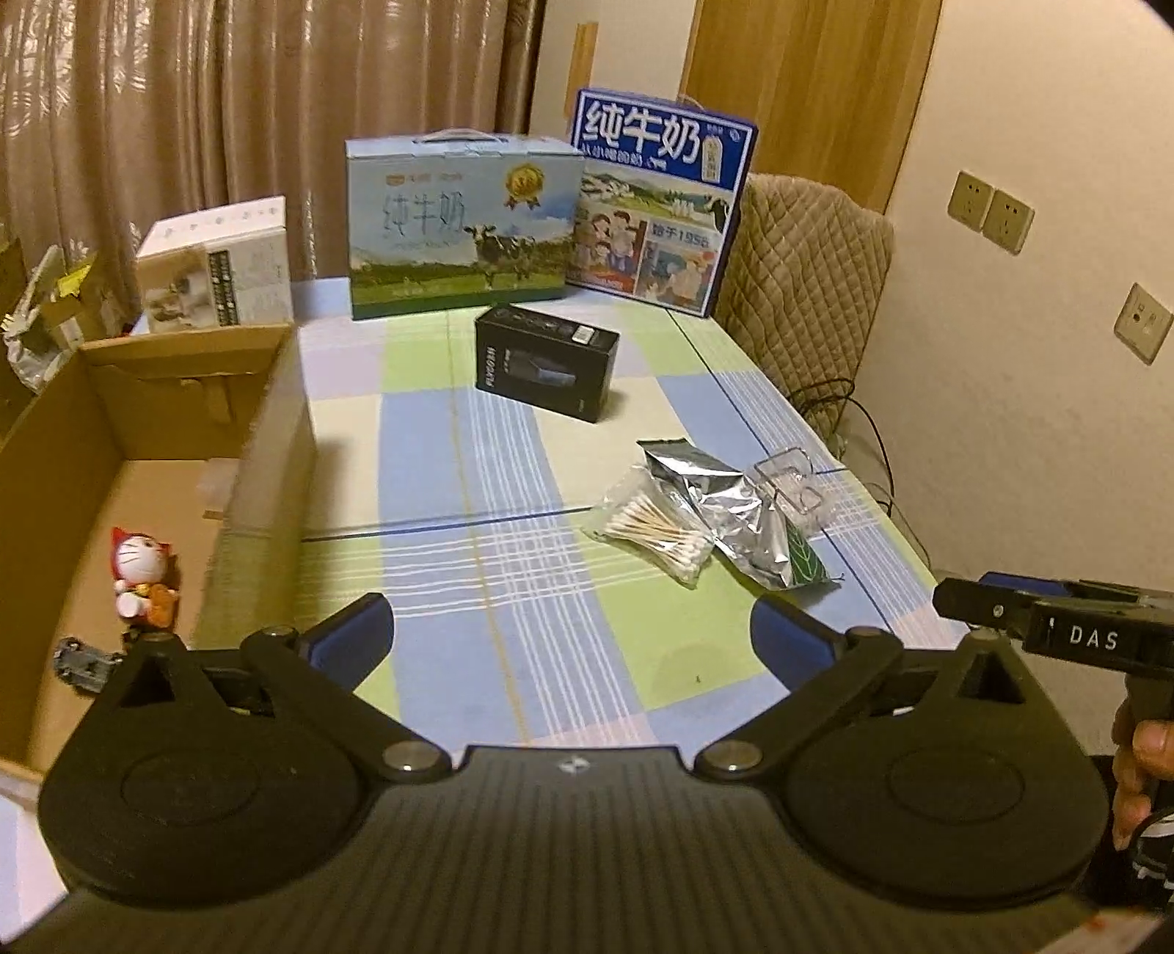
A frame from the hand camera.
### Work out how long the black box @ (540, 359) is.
My estimate is 128 mm.

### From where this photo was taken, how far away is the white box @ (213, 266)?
Roughly 461 mm from the viewpoint.

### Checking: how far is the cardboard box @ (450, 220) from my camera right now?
It's roughly 557 mm from the lens.

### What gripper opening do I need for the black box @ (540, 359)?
Roughly 85 mm.

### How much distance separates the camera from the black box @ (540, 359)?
The black box @ (540, 359) sits about 486 mm away.

